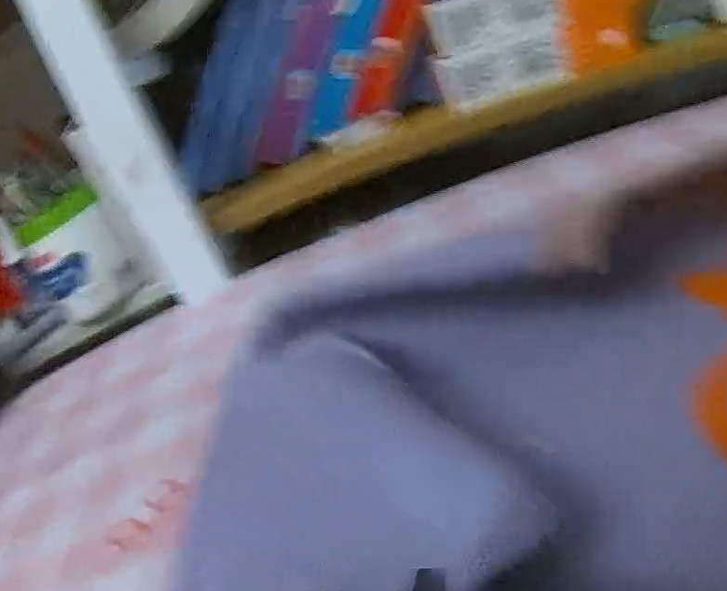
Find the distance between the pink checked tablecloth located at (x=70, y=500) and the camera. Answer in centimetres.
31.8 cm
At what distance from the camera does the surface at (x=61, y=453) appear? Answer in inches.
14.6 in
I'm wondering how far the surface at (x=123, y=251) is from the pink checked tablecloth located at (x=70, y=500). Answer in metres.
0.275 m
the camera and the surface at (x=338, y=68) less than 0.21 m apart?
no
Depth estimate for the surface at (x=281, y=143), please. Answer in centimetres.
53.8 cm
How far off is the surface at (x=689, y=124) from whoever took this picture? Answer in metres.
0.425 m
